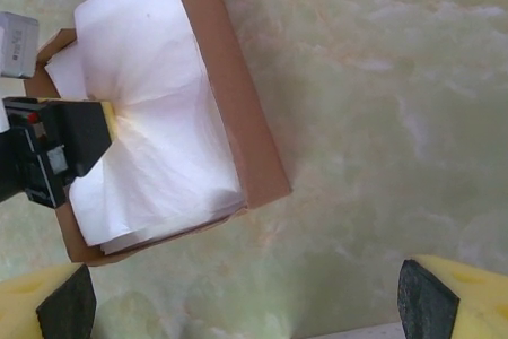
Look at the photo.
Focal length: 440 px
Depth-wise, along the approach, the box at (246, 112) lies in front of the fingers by 0.215 meters.
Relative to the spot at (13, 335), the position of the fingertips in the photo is higher.
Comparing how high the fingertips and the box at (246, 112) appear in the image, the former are lower.
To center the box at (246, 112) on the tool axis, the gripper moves 0.004 meters right and 0.063 meters down.
